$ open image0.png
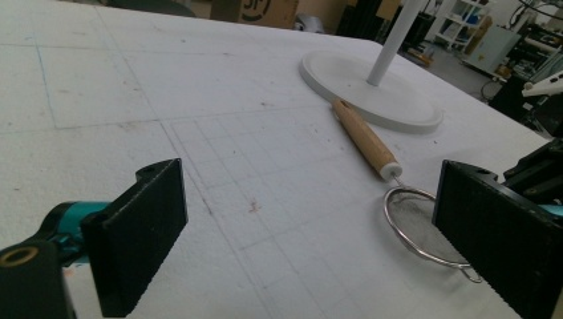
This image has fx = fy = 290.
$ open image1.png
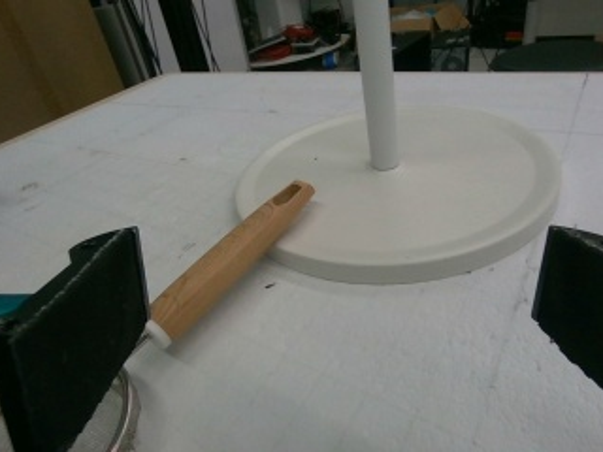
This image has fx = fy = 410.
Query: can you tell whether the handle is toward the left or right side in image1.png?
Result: Left.
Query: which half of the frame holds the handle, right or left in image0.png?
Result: Right.
